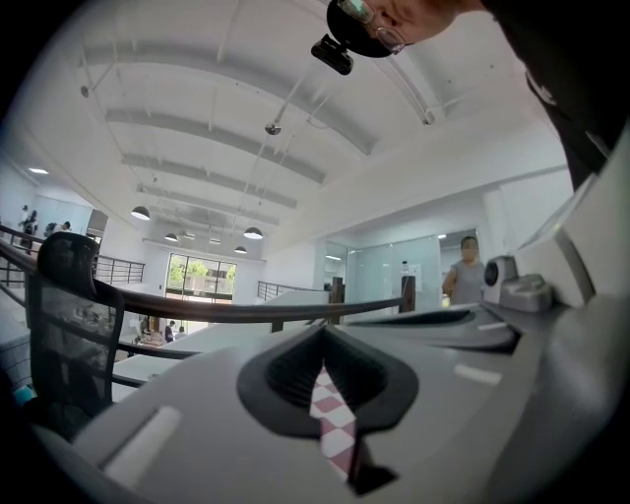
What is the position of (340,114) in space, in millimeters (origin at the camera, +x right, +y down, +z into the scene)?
(334, -2155, 1822)

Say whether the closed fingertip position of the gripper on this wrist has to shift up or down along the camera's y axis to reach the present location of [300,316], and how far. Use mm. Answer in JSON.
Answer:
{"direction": "down", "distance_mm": 277}

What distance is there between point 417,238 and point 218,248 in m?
6.871

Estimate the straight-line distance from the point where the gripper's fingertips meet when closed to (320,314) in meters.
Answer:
0.737

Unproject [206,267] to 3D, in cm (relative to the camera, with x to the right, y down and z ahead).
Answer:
(-454.2, 62.5, 514.0)

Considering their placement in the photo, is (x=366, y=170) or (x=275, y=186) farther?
(x=275, y=186)

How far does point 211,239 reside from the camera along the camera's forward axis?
519.2 cm

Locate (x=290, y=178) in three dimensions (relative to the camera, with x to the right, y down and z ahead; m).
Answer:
(-0.719, -1.894, 3.568)

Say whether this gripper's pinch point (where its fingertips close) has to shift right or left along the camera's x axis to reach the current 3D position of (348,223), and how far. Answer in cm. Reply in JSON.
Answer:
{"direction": "right", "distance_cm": 58.4}

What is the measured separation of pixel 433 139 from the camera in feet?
5.118

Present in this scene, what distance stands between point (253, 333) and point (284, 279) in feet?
9.820

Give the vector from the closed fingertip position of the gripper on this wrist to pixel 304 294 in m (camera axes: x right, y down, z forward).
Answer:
(-0.242, 0.662, 2.289)

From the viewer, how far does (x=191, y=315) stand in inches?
17.31

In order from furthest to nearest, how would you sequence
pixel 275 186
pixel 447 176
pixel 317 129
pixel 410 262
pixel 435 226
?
pixel 275 186
pixel 410 262
pixel 435 226
pixel 317 129
pixel 447 176

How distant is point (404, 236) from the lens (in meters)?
3.383

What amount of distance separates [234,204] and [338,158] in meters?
3.669

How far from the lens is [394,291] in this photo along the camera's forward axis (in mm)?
3603

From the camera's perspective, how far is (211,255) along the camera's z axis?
521.9 centimetres

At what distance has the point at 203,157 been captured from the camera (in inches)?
101.80

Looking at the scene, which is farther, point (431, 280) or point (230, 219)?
point (230, 219)

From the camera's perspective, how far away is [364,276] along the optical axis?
14.440 ft

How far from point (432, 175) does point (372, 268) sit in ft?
9.985

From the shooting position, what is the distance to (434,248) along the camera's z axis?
9.724 feet

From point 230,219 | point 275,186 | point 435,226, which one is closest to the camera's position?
point 435,226

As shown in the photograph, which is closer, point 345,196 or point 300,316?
point 300,316

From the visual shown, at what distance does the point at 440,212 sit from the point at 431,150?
981 mm

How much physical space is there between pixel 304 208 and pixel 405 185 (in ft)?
9.594
